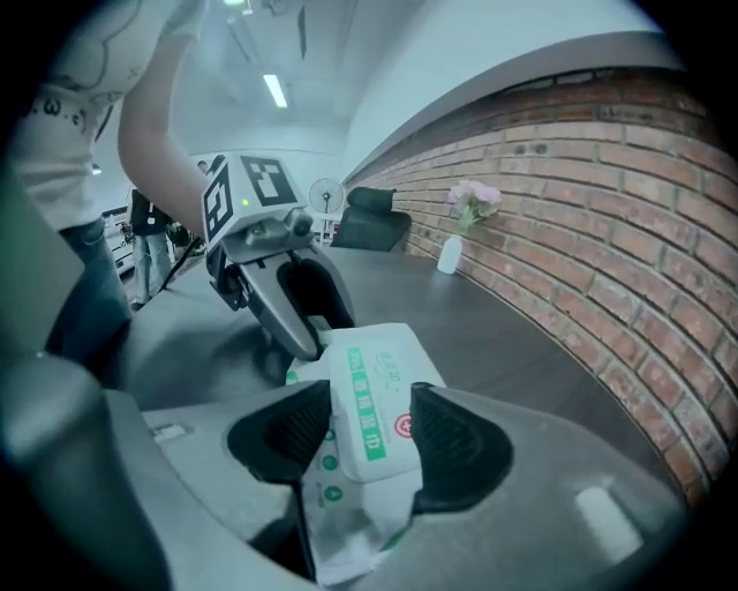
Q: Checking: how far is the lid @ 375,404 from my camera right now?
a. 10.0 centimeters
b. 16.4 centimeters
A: a
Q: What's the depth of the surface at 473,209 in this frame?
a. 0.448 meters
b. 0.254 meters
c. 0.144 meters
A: a
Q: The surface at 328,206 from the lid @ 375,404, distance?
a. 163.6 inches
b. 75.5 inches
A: a
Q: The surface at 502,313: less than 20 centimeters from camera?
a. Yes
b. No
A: b
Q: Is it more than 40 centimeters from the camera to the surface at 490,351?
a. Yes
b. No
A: b
